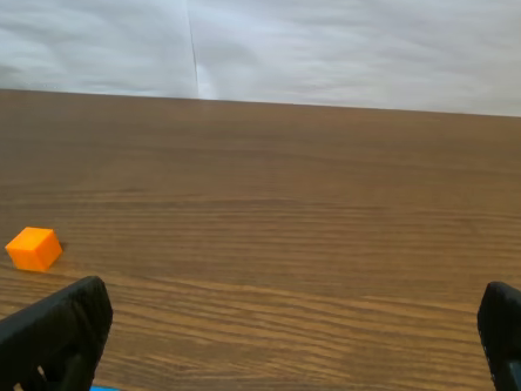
Ignore everything else; how wide is the small orange cube at column 33, row 249?
[1] 0.7 centimeters
[2] 1.2 centimeters
[3] 2.3 centimeters
[4] 4.2 centimeters
4
